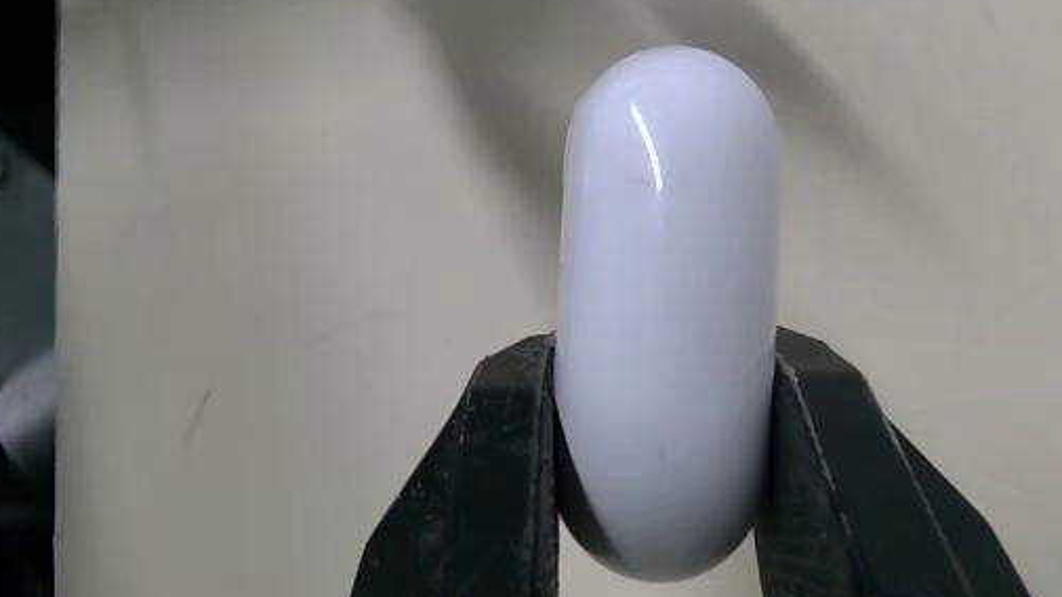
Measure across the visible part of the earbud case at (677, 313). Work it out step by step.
True size ~ 2.0 cm
Endpoints: (559, 309), (775, 317)
Size in the image = sqrt((775 - 559)**2 + (317 - 309)**2) = 216 px
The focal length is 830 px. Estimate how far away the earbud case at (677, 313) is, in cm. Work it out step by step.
Distance = focal length * true size / size in the image = 830 * 2.0 / 216 = 7.7 cm
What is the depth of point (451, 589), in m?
0.062
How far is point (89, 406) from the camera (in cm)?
22.5
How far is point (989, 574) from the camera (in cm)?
6.1
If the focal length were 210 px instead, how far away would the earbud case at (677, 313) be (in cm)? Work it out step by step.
Distance = focal length * true size / size in the image = 210 * 2.0 / 216 = 1.9 cm
